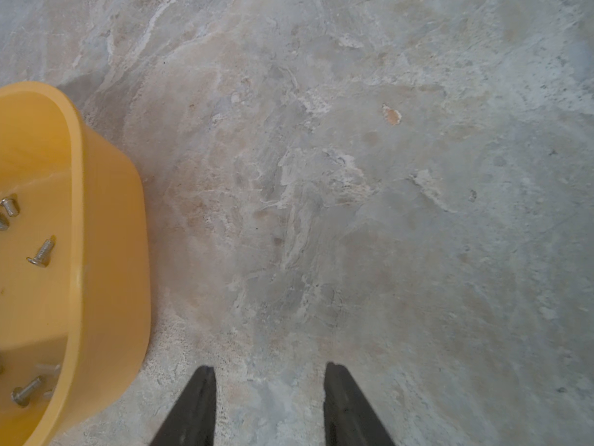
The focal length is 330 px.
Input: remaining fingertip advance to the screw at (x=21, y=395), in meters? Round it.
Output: 0.06 meters more.
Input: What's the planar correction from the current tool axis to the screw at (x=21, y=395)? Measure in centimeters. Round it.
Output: Shift 14 centimeters to the left and 10 centimeters down.
